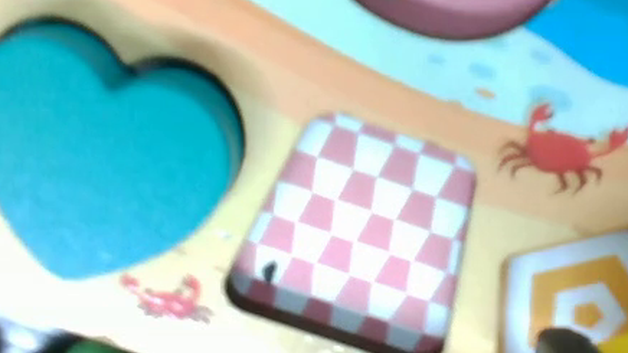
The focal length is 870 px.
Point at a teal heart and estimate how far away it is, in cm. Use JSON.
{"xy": [92, 147], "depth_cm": 10.0}
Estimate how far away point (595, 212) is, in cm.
10.9
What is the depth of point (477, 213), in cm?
11.1
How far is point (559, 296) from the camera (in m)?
0.12
